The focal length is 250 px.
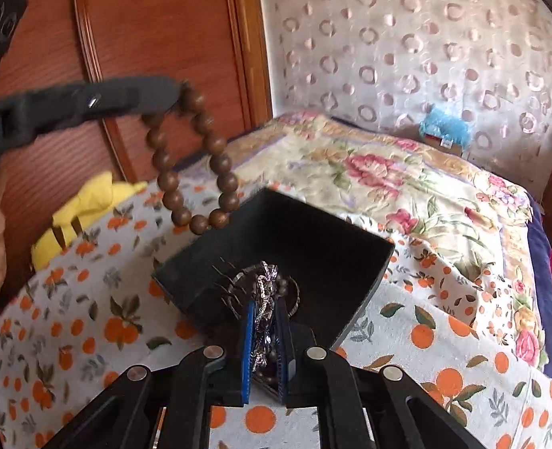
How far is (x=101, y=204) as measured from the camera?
0.516 m

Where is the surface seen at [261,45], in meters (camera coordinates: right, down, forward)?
(-0.101, -1.544, 1.712)

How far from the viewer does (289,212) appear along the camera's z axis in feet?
0.698

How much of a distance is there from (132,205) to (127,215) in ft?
0.082

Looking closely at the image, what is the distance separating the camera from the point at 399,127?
5.295 ft

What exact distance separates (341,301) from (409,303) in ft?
0.204

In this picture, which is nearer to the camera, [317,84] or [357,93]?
[357,93]

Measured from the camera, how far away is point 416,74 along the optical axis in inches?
50.71

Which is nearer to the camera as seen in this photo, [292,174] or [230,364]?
[230,364]

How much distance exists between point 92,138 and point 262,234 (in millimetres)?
804

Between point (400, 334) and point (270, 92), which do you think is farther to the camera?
point (270, 92)

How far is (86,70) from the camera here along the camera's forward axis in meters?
0.504

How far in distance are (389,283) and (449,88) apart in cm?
181.1

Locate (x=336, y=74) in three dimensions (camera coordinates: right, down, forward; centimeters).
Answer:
(48.5, -118.5, 163.7)

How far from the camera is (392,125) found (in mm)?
1639

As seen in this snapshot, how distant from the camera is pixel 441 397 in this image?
4.62 inches

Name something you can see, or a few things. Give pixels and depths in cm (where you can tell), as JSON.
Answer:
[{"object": "silver hair comb", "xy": [264, 294], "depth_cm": 11.3}, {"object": "wooden wardrobe", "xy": [146, 34]}, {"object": "black box", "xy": [305, 230], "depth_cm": 20.9}, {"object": "orange-print cloth", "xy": [425, 354], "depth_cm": 14.6}]

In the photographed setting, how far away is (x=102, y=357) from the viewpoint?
161 mm
